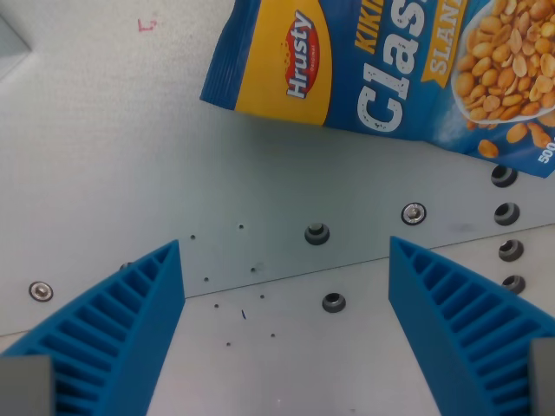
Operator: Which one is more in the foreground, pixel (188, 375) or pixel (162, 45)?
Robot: pixel (162, 45)
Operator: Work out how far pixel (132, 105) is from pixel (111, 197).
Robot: ~6.6 cm
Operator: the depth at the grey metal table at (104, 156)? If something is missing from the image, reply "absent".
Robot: ~34.7 cm
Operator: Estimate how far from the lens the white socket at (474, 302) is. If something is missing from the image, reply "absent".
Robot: absent
